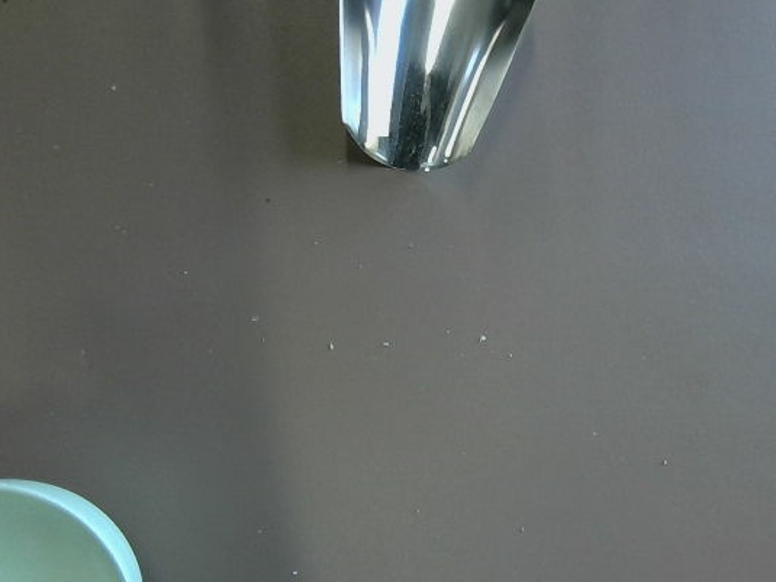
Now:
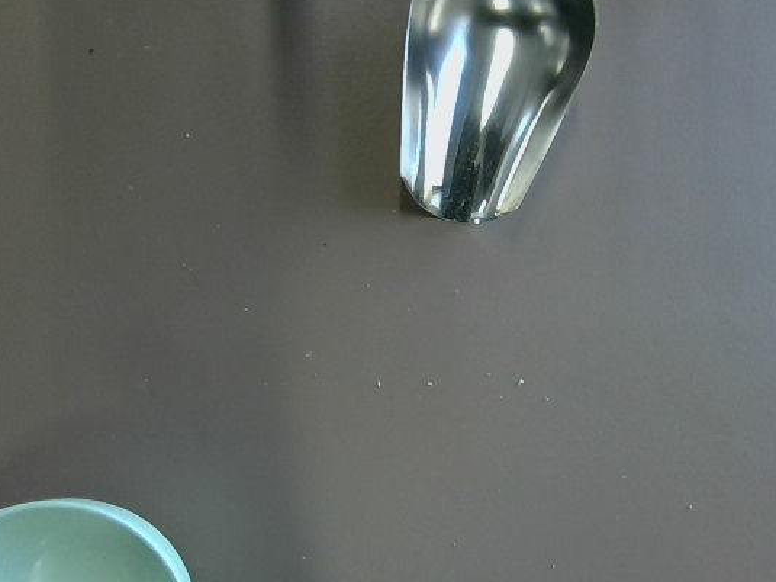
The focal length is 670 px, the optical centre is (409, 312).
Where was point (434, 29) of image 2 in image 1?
out of view
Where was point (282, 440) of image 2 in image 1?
[231, 410]
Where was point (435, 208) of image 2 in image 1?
[383, 158]
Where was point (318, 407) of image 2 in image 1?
[268, 373]
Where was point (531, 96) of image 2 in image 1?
[480, 31]
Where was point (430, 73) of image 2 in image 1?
[369, 11]
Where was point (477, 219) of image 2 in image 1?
[427, 168]
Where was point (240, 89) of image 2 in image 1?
[167, 35]
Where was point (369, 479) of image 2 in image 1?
[325, 448]
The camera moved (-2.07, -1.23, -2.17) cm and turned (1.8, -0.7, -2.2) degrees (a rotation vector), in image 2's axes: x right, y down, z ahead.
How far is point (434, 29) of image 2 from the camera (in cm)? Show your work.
Match in image 1: out of view, so can't triangulate
Estimated depth ≈ 34.9 cm
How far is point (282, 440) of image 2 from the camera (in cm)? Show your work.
Match in image 1: (231, 410)
Lens distortion: small
Corrected for the turn = (231, 410) rotated by (-1.8, 0.7, 2.2) degrees = (235, 424)
Parallax in x = 235 − 282 = -47 px
Pixels from centre = 235 − 409 = -174 px
Depth = (focal length × move right − pixels from centre × move ahead) / parallax = (670 × (-2.07) − (-174) × (-2.17)) / (-47) = (-1386.9 − 377.58) / (-47) = -1764.48 / (-47) = 37.5 cm
